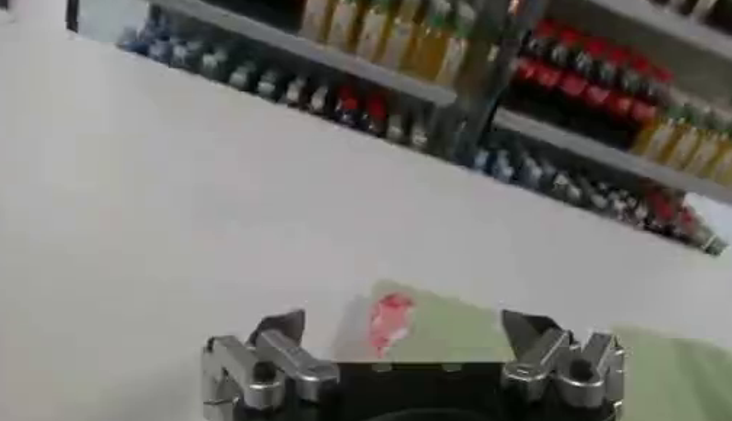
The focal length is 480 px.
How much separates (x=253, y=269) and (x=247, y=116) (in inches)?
9.48

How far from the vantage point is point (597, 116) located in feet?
4.226

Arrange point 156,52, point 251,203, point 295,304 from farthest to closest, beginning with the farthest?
point 156,52
point 251,203
point 295,304

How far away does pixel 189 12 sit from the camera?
115.5cm

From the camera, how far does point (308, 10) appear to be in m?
1.167

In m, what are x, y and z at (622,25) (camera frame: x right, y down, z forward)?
(0.784, -0.567, 1.426)

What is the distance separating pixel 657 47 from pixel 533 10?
0.685m

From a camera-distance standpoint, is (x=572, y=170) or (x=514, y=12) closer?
(x=514, y=12)

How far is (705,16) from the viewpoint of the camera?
46.81 inches

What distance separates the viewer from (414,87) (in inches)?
47.93

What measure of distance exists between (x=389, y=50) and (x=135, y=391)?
1.117 m

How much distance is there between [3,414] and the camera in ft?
0.615

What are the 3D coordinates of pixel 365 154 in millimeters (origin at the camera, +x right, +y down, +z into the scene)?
(-1, -60, 518)

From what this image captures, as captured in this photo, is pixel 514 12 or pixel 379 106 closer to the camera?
pixel 514 12

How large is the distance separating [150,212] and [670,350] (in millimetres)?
414

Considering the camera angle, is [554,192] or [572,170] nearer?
[554,192]

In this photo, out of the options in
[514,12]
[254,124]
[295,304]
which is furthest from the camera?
[514,12]

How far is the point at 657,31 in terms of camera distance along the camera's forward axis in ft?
4.712

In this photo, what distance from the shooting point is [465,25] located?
1.184 meters

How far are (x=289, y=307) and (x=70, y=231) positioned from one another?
5.26 inches

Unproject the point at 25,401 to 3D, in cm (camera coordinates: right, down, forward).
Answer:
(-13.5, 7.6, 19.4)

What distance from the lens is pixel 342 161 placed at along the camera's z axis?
0.484 meters

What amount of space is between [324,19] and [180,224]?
3.228ft
